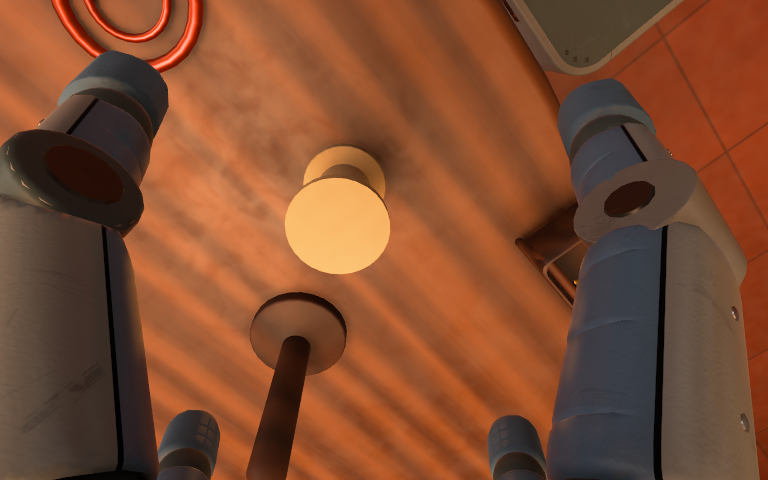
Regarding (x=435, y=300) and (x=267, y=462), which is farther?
(x=435, y=300)

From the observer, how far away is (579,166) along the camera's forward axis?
0.098 meters

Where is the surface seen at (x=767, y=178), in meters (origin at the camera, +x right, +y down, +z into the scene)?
(1.016, -0.163, 1.152)

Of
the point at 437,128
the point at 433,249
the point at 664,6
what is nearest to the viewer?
the point at 437,128

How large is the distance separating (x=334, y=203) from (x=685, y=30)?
3.668 ft

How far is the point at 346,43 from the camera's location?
310 millimetres

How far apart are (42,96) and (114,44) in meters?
0.070

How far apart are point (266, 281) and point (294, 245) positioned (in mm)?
129

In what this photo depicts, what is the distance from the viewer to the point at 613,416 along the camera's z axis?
5.1 centimetres

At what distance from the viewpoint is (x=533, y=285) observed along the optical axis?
402 millimetres

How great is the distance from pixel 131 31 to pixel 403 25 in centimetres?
19.0

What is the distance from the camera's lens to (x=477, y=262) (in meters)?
0.390

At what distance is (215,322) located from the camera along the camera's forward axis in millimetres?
409

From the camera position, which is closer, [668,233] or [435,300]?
[668,233]

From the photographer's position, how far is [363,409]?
0.462 metres

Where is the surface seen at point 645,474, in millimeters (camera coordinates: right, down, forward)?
(28, 25, 46)

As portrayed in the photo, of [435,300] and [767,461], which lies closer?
[435,300]

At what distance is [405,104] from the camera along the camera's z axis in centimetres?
32.9

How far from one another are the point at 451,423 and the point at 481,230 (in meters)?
0.231

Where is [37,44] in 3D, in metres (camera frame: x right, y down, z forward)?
(-0.243, -0.137, 0.305)

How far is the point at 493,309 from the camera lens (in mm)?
412

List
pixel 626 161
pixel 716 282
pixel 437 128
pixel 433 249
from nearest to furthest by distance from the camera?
pixel 716 282, pixel 626 161, pixel 437 128, pixel 433 249

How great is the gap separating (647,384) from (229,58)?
0.331 meters
